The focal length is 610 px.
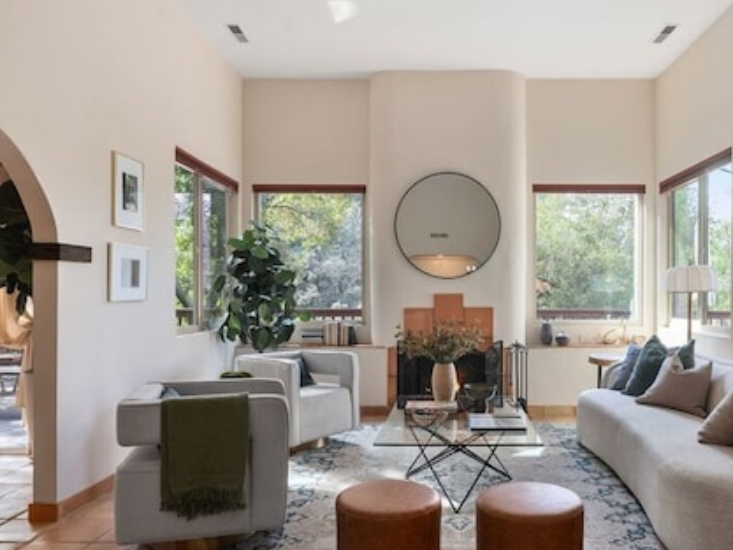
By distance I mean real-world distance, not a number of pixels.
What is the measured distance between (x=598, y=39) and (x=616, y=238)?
6.63 feet

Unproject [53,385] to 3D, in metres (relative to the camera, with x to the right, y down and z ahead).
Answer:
(-1.63, 0.59, 3.43)

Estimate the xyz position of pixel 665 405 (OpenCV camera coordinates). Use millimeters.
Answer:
(2009, 876, 3841)

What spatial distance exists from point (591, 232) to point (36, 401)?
4959 millimetres

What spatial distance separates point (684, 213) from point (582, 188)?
1.06 meters

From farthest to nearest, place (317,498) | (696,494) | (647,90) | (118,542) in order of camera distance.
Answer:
(647,90) > (317,498) > (118,542) > (696,494)

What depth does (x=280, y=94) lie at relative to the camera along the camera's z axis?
21.1 feet

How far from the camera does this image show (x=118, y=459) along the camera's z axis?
4.15 m

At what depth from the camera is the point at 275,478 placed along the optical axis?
298cm

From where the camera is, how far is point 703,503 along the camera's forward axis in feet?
7.97

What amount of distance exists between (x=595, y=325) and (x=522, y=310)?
0.79m

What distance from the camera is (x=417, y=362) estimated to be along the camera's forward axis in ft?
18.4

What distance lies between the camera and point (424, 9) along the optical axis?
4641mm

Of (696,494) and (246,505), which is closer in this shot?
(696,494)

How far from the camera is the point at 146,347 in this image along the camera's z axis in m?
4.43

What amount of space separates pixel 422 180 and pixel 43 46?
11.1ft

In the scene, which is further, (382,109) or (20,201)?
(382,109)

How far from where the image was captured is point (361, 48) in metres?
5.44

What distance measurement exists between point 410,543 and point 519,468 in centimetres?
215

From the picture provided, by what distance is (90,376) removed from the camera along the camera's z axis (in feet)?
12.3

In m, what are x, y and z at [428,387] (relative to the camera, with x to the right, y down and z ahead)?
(0.58, 1.04, 5.56)

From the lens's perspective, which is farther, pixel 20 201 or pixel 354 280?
pixel 354 280

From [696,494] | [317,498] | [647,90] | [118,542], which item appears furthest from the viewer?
[647,90]
